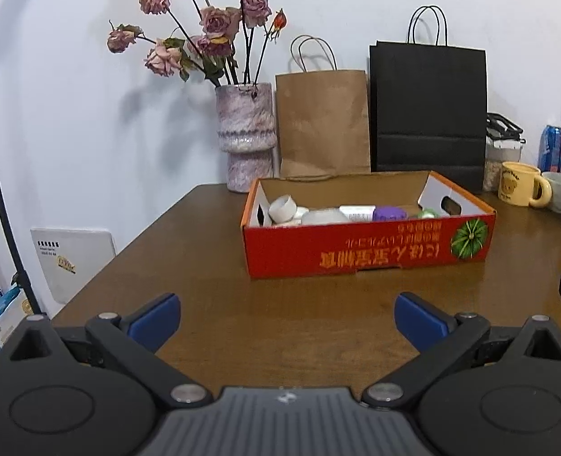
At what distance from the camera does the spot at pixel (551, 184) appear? About 0.524 meters from the camera.
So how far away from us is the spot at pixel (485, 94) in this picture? That's 0.588 meters.
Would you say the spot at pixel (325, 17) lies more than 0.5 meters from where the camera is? yes
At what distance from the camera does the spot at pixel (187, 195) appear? Maybe 0.765 meters.
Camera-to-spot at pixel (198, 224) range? 0.599 meters.
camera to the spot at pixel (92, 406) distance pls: Roughly 0.051 meters.
